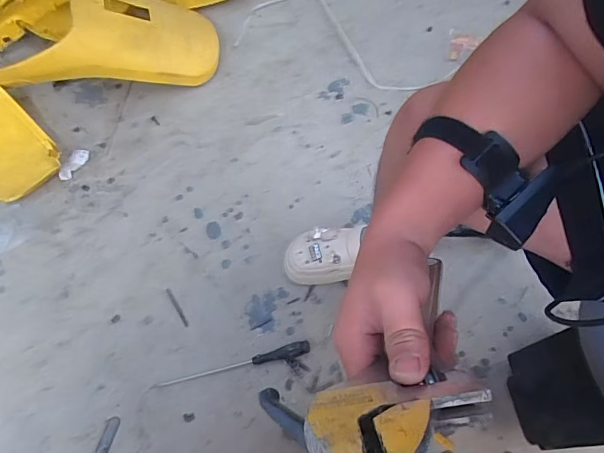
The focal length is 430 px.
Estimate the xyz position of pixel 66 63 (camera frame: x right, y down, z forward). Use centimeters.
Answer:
(-52.0, -36.0, 96.9)

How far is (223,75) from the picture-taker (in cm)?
112.0

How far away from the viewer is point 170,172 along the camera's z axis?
102.0 cm

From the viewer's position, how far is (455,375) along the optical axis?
0.783 ft

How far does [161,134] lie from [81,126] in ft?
0.650

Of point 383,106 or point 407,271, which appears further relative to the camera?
point 383,106

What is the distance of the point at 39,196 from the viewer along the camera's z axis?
99.9 centimetres

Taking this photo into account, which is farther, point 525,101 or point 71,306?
point 71,306

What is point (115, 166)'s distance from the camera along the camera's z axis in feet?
3.407

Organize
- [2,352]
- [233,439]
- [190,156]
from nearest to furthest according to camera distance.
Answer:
1. [233,439]
2. [2,352]
3. [190,156]

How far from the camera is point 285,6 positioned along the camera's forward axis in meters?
1.232

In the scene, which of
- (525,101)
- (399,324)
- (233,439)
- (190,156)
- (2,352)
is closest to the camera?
(399,324)

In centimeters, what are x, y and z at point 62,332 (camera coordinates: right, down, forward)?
(-48.6, 21.6, 87.6)

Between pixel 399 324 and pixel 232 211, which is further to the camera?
pixel 232 211

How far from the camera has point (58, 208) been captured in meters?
0.995

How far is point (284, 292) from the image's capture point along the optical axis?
0.885 meters

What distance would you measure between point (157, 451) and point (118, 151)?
0.682 metres

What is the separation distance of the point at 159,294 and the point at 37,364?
26.2 cm

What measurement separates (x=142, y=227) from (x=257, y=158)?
30.5 centimetres

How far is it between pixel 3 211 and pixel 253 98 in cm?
63.3

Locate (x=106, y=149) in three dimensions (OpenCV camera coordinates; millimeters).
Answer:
(-473, -188, 1056)

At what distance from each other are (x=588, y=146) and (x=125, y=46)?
0.982 metres

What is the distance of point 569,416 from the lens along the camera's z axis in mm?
591
